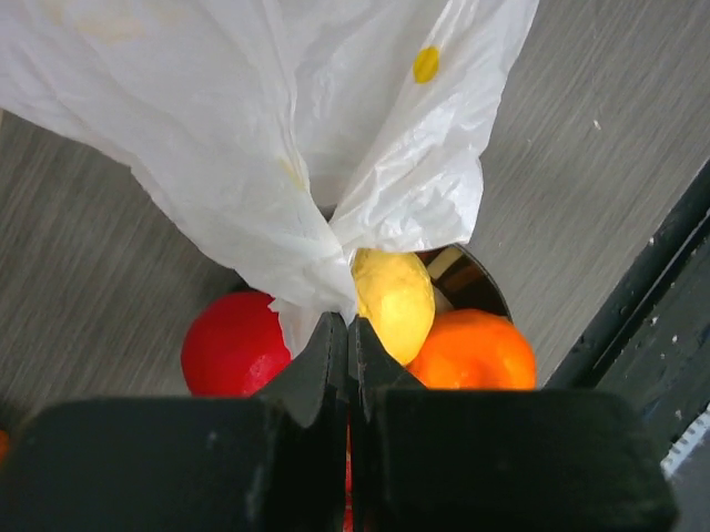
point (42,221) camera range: 10.8in
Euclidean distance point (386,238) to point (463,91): 2.6in
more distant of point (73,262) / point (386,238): point (73,262)
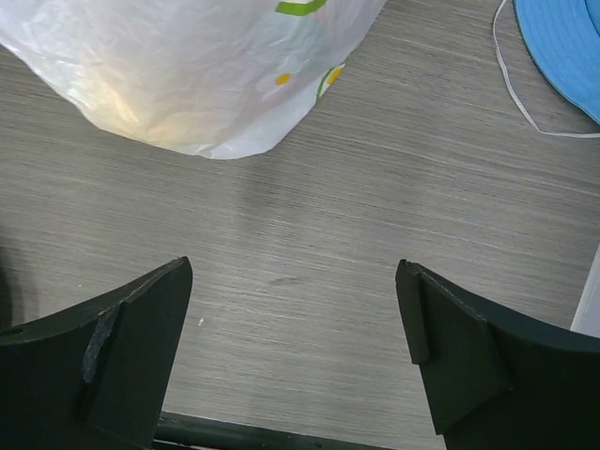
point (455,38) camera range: 12.3in
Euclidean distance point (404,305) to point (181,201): 9.1in
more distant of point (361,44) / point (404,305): point (361,44)
